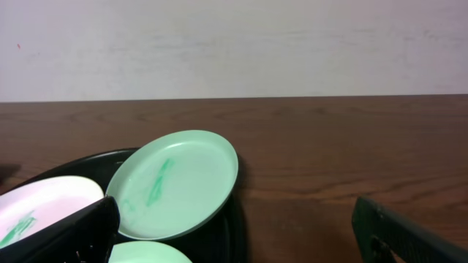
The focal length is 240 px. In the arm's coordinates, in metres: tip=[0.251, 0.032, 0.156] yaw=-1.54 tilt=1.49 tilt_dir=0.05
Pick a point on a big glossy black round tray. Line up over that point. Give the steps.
Big glossy black round tray: pixel (215, 245)
Spot straight below the gripper: below the picture
Error right in the picture ≈ -0.037 m
Error up in the picture ≈ 0.100 m
Picture right, in the arm's axes = (cos(yaw), sin(yaw)) = (cos(-1.54), sin(-1.54)) = (0.031, -1.000)
Picture up, in the arm's axes = (-sin(yaw), cos(yaw)) = (1.000, 0.031)
Move = error right * picture right + error up * picture up = -0.037 * (0.031, -1.000) + 0.100 * (1.000, 0.031) = (0.099, 0.040) m
Goal = tip + move = (0.251, 0.032) + (0.099, 0.040) = (0.350, 0.072) m
Length of the move = sqrt(0.099^2 + 0.040^2) = 0.107 m
Lined up already (within 0.02 m)? 0.107 >= 0.02, so no
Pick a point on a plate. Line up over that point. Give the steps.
Plate: pixel (42, 201)
Spot straight below the gripper: below the picture
Error right in the picture ≈ -0.292 m
Error up in the picture ≈ 0.175 m
Picture right, in the arm's axes = (cos(yaw), sin(yaw)) = (cos(-1.54), sin(-1.54)) = (0.031, -1.000)
Picture up, in the arm's axes = (-sin(yaw), cos(yaw)) = (1.000, 0.031)
Move = error right * picture right + error up * picture up = -0.292 * (0.031, -1.000) + 0.175 * (1.000, 0.031) = (0.166, 0.297) m
Goal = tip + move = (0.251, 0.032) + (0.166, 0.297) = (0.417, 0.329) m
Length of the move = sqrt(0.166^2 + 0.297^2) = 0.340 m
Lined up already (within 0.02 m)? 0.340 >= 0.02, so no
